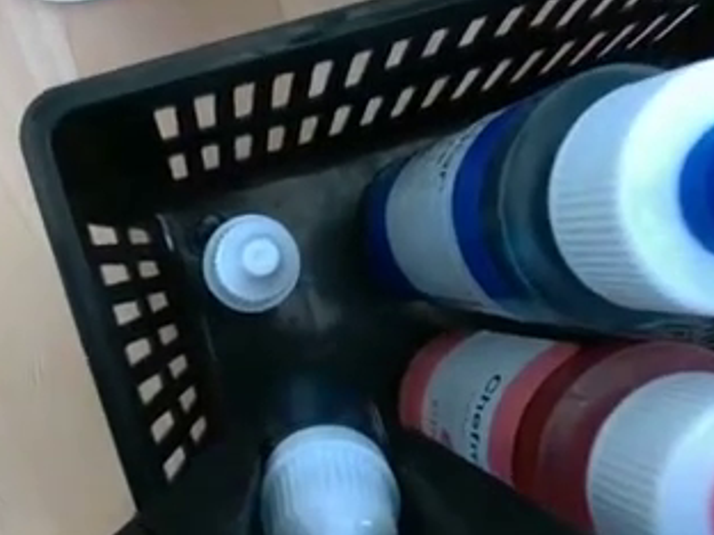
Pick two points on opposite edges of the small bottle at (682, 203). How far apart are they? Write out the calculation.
Physical span ≈ 2.5 cm
Opposite edges: (670, 73), (692, 312)
Span in pixels = √((692 − 670)² + (312 − 73)²) = 240 px
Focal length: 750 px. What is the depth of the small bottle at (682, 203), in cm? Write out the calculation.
Distance = focal length × physical span ÷ span in pixels = 750 × 2.5 ÷ 240 = 7.8 cm
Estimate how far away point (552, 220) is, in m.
0.088
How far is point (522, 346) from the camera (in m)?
0.120
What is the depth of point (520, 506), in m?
0.078
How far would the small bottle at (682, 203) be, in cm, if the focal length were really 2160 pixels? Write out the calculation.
Distance = focal length × physical span ÷ span in pixels = 2160 × 2.5 ÷ 240 = 22.5 cm
